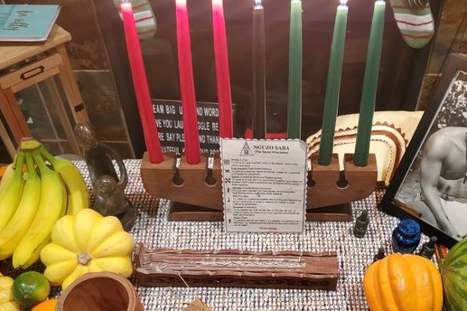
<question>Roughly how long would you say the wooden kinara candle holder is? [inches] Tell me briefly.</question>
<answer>Probably 13.5 in.</answer>
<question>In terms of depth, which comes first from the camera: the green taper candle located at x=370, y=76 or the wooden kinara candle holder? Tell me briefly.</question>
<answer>Looks like the green taper candle.</answer>
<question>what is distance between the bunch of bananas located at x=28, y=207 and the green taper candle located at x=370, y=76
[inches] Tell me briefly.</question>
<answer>Roughly 20.9 in.</answer>
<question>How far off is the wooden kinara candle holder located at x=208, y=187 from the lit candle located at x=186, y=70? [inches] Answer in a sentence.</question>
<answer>The distance is about 8.0 in.</answer>
